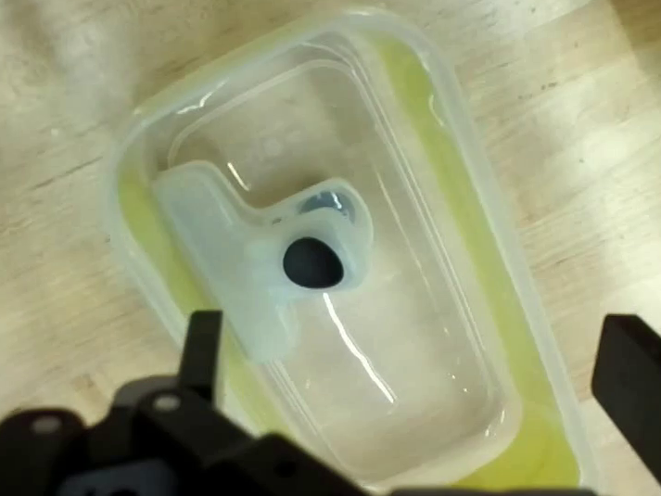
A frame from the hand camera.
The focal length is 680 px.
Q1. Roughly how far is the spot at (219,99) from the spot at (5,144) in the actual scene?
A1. 8.0 centimetres.

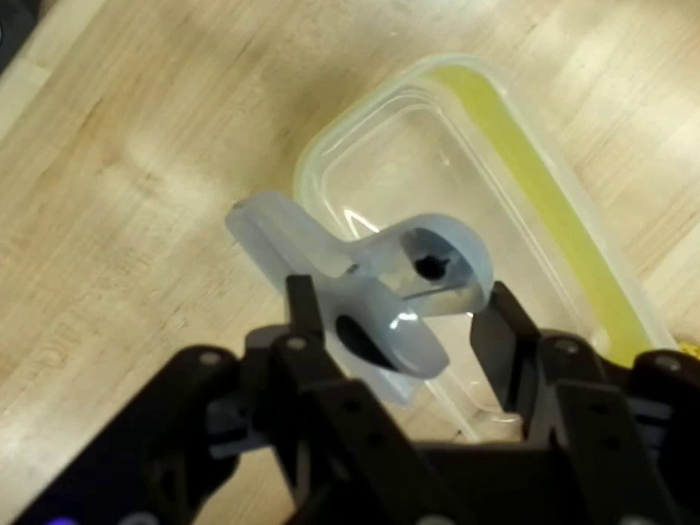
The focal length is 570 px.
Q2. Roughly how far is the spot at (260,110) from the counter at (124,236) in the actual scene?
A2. 10.3 centimetres.

